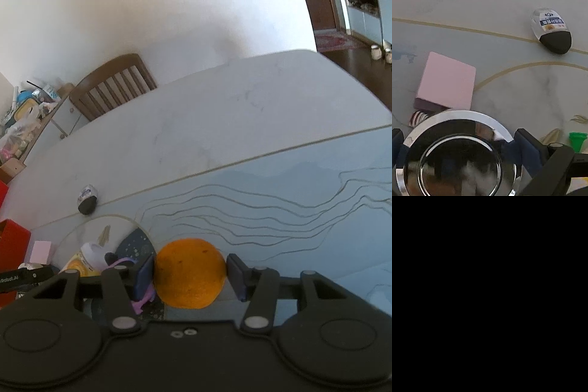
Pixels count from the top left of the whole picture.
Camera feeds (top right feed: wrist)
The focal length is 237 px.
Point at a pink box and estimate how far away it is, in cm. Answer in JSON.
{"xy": [447, 83], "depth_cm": 18.1}
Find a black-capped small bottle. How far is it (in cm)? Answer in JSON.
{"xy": [551, 30], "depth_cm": 21.8}
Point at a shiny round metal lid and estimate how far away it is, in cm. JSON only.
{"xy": [459, 165], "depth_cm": 11.7}
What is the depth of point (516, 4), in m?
0.255
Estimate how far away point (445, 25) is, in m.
0.232
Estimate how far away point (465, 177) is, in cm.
11.7
